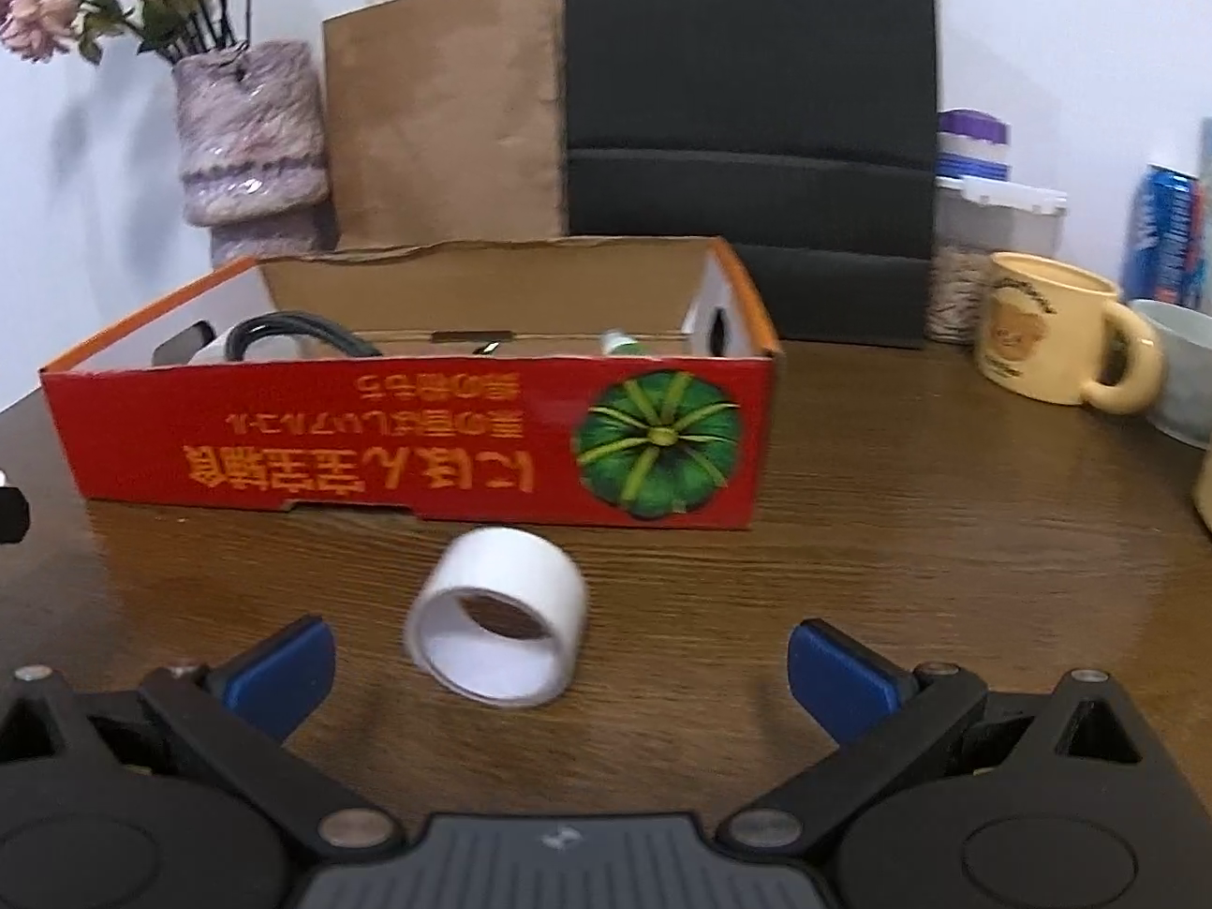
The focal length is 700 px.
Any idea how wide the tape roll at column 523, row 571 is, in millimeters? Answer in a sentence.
The span of the tape roll at column 523, row 571 from edge to edge is 44 millimeters.

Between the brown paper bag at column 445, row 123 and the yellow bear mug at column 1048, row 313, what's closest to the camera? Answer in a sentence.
Between the brown paper bag at column 445, row 123 and the yellow bear mug at column 1048, row 313, the one that comes first in depth is the yellow bear mug.

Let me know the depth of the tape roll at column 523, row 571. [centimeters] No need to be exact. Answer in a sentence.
Looking through the camera, the tape roll at column 523, row 571 is about 18 centimeters away.

